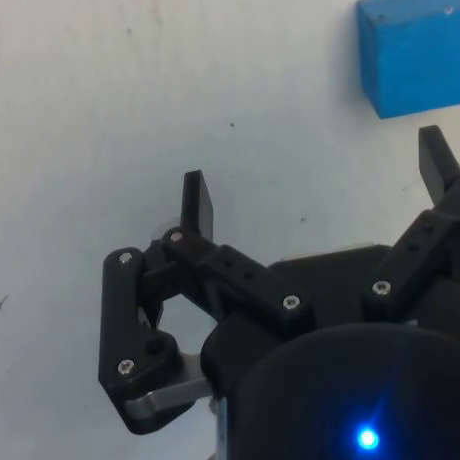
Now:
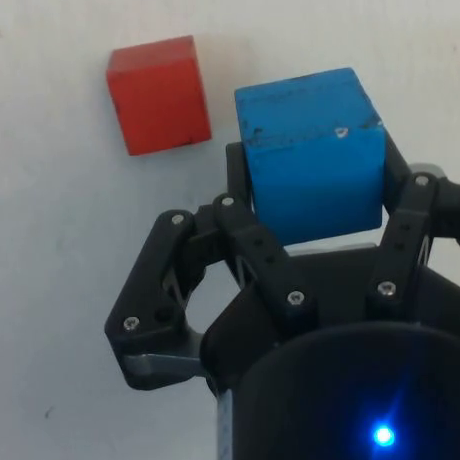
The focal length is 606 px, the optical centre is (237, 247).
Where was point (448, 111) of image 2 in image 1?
out of view
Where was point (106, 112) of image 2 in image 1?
out of view
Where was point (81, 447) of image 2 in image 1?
[46, 347]
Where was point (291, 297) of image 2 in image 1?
moved
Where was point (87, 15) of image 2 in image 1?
out of view
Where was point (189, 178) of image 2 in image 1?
out of view
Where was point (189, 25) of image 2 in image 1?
out of view
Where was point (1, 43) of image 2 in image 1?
out of view
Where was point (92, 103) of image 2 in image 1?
out of view
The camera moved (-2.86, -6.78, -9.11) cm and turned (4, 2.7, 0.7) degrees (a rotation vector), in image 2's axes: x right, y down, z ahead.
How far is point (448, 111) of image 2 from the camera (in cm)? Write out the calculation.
Same point in image 1: out of view, so can't triangulate
Depth by eye ≈ 40.6 cm
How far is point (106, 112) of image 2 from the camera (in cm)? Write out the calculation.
Same point in image 1: out of view, so can't triangulate
Depth by eye ≈ 38.8 cm
